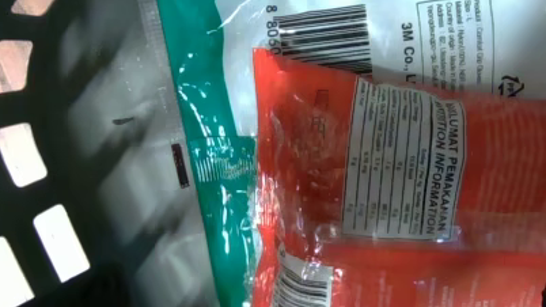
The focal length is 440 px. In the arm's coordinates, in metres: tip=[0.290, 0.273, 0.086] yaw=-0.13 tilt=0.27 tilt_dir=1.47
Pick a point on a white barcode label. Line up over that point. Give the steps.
White barcode label: pixel (303, 284)
Where the gripper would land: (329, 236)
Error right in the picture ≈ -0.007 m
Error up in the picture ≈ -0.016 m
Picture right, in the arm's axes = (cos(yaw), sin(yaw)) = (cos(-0.13), sin(-0.13)) = (0.992, -0.130)
Picture up, in the arm's axes = (-sin(yaw), cos(yaw)) = (0.130, 0.992)
Move = error right · picture right + error up · picture up = -0.007 · (0.992, -0.130) + (-0.016) · (0.130, 0.992) = (-0.009, -0.015) m
New position = tip + move = (0.290, 0.273) + (-0.009, -0.015) = (0.281, 0.258) m
Length of the move = √((-0.009)² + (-0.015)²) = 0.017 m
Lined up before the move (within 0.02 m)? 0.017 < 0.02, so yes
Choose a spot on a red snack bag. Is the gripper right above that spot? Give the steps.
Red snack bag: pixel (435, 190)
Where the gripper would land: (329, 236)
Error right in the picture ≈ 0.027 m
Error up in the picture ≈ 0.015 m
Picture right, in the arm's axes = (cos(yaw), sin(yaw)) = (cos(-0.13), sin(-0.13)) = (0.992, -0.130)
Picture up, in the arm's axes = (-sin(yaw), cos(yaw)) = (0.130, 0.992)
Move = error right · picture right + error up · picture up = 0.027 · (0.992, -0.130) + 0.015 · (0.130, 0.992) = (0.029, 0.011) m
New position = tip + move = (0.290, 0.273) + (0.029, 0.011) = (0.319, 0.284) m
Length of the move = √(0.029² + 0.011²) = 0.031 m
Lined up (within 0.02 m)? 0.031 ≥ 0.02, so no
